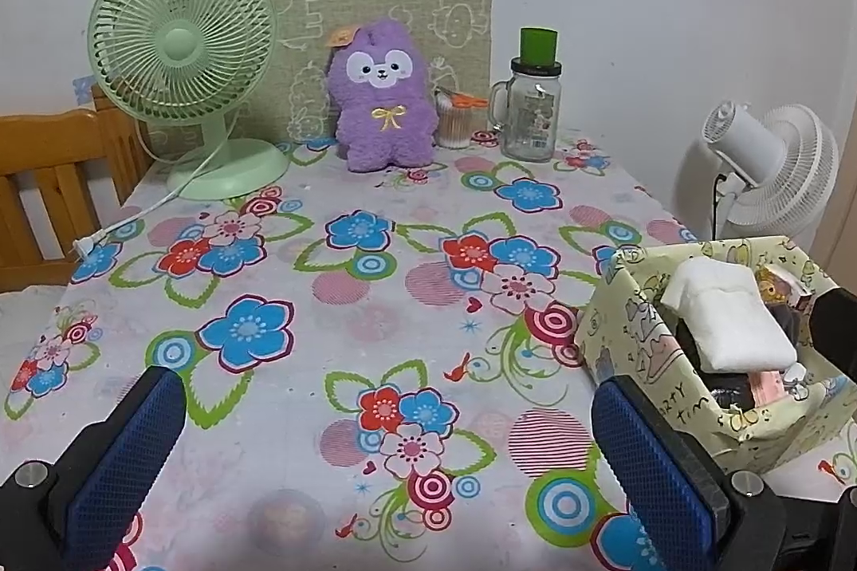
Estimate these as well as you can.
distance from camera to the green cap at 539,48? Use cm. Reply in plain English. 61.0 centimetres from the camera.
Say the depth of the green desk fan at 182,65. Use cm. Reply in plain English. It's roughly 47.5 centimetres from the lens.
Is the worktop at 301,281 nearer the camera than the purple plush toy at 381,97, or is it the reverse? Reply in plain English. The worktop is nearer.
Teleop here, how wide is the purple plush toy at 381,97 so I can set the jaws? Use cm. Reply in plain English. Just about 13.7 centimetres.
